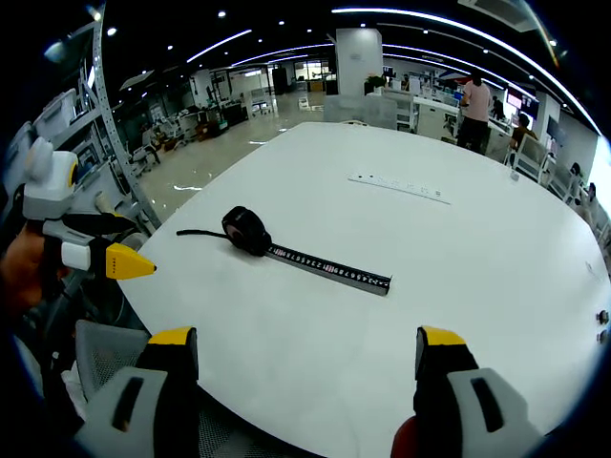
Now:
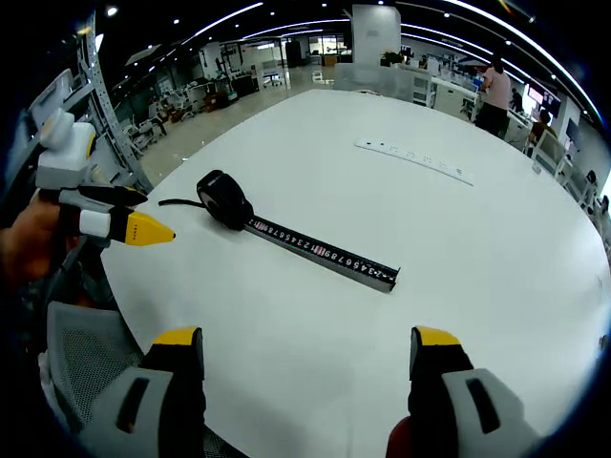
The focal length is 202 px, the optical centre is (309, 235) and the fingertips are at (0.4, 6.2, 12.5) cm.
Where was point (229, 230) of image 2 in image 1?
[251, 256]
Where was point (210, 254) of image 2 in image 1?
[236, 277]
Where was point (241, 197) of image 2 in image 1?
[262, 229]
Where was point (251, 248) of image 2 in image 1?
[270, 270]
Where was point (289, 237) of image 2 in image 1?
[304, 259]
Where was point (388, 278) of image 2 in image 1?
[383, 284]
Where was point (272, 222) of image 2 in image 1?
[289, 249]
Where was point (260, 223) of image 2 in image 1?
[278, 250]
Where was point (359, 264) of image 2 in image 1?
[361, 276]
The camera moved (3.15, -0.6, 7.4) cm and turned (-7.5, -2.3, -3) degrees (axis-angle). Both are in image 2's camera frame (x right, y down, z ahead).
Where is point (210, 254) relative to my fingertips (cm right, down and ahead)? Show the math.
Match in image 1: (236, 277)
Lens distortion: too large to triangulate
Estimated depth ≈ 28.2 cm
Right of the camera ≈ -15.1 cm
Down from the camera ≈ 2.8 cm
Offset = (right, down, depth) − fingertips = (-15.1, 2.8, 28.2) − (0.4, 6.2, 12.5) = (-15.5, -3.4, 15.7) cm
Would closing now pinch that exact spot? no
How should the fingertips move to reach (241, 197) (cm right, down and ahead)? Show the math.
Match in image 1: (262, 229)
Lens distortion: too large to triangulate
Estimated depth ≈ 28.1 cm
Right of the camera ≈ -10.0 cm
Down from the camera ≈ -5.6 cm
Offset = (right, down, depth) − fingertips = (-10.0, -5.6, 28.1) − (0.4, 6.2, 12.5) = (-10.4, -11.8, 15.6) cm
Would closing now pinch that exact spot? no
